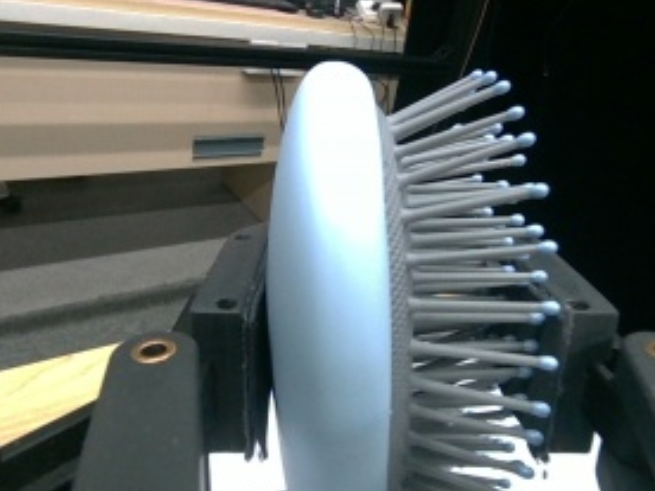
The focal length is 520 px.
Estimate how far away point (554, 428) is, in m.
0.080
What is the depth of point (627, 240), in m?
1.182
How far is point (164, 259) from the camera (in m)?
1.592
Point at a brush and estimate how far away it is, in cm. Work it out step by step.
Location: (428, 447)
Edges: (269, 290), (528, 290)
Apparent size = 528 - 269 = 259 px
Real size: about 4.3 cm
Depth = focal length * real size / apparent size = 520 * 4.3 / 259 = 8.6 cm
